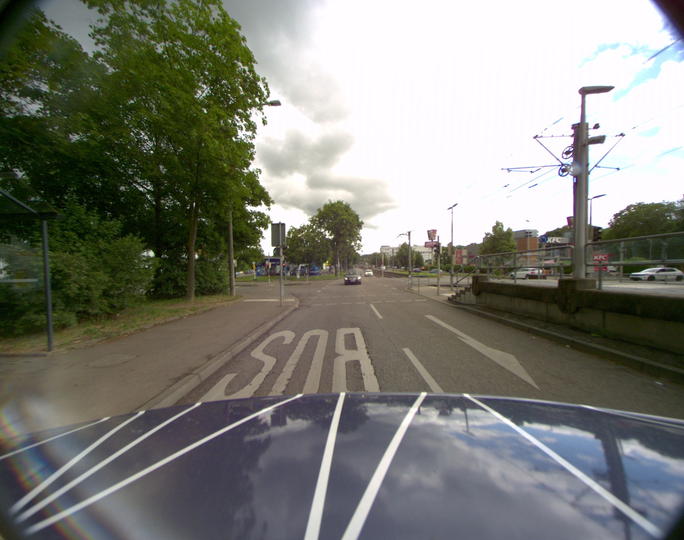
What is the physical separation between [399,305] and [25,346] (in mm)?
10466

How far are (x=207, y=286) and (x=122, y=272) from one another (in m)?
7.08

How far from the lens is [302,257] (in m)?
38.8

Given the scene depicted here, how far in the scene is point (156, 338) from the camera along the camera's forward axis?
5.83 meters

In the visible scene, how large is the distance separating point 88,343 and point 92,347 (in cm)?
35

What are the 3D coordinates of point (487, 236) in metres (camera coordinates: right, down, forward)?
(25.15, -6.36, 41.92)

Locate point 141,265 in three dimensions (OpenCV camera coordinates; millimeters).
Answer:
(-5947, -223, 7086)

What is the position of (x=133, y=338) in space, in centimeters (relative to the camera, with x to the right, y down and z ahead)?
(-501, 156, 574)

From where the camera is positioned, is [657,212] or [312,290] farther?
[657,212]

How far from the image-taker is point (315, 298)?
14.8 meters

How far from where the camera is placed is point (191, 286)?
11070 mm

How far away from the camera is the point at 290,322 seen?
8.25 m

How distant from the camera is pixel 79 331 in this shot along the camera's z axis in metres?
5.77

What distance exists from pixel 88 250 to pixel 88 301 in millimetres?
2059

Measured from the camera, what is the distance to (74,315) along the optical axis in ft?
18.2

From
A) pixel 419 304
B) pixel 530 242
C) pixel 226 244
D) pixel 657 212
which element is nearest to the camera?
pixel 419 304

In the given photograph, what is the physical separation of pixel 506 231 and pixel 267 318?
43.6m

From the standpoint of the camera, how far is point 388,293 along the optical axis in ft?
52.7

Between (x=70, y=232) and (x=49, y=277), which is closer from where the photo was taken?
(x=49, y=277)

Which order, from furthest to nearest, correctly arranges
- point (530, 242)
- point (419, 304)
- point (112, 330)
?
1. point (530, 242)
2. point (419, 304)
3. point (112, 330)

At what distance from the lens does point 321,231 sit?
43171mm

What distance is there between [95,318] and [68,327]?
847mm

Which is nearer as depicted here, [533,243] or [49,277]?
[49,277]
